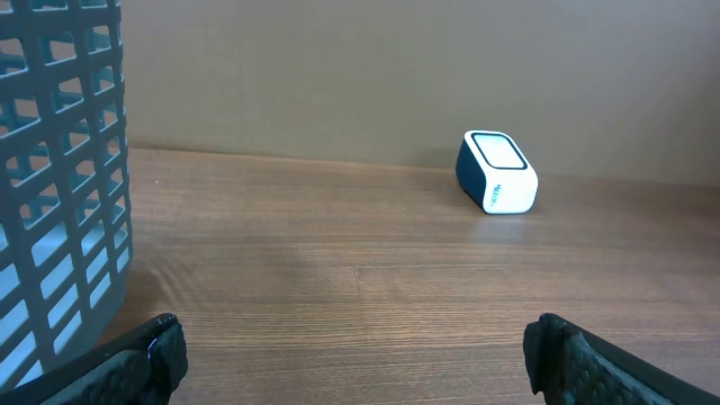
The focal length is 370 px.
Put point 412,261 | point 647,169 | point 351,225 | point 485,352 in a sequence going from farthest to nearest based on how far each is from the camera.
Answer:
point 647,169
point 351,225
point 412,261
point 485,352

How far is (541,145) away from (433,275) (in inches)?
16.43

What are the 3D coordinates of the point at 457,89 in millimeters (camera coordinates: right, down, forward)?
(157, -187, 597)

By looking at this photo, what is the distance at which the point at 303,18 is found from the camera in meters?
0.52

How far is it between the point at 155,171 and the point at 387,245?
34.6 cm

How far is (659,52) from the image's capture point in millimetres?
607

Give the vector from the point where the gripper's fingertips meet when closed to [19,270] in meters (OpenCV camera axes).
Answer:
(-0.158, -0.003, 0.073)

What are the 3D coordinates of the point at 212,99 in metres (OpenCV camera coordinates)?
(-0.228, -0.159, 0.555)

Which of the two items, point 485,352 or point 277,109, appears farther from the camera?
point 277,109

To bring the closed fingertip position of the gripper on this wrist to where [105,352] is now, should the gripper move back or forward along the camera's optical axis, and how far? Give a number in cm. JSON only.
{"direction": "back", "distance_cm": 2.5}

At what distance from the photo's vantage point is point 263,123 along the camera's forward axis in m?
0.58

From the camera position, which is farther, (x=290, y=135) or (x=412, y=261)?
(x=290, y=135)

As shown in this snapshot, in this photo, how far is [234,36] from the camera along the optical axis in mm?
514

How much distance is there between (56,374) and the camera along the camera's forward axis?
2.46 inches

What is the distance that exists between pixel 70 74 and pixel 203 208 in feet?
0.92

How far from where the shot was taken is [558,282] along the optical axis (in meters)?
0.41

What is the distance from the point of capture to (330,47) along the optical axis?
21.21 inches

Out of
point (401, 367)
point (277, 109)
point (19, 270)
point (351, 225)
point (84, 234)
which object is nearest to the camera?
point (19, 270)

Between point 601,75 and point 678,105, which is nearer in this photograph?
point 601,75

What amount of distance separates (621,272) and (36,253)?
0.56 meters

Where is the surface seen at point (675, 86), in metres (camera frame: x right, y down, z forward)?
(0.559, -0.210, 0.644)

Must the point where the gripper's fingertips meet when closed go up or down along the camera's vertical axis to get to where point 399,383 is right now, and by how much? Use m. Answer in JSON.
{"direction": "down", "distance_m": 0.103}

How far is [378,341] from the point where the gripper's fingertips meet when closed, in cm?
23.1

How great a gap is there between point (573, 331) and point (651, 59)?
2.441 feet

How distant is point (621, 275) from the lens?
444 mm

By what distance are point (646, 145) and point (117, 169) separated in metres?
0.85

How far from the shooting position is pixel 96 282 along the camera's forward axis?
0.24m
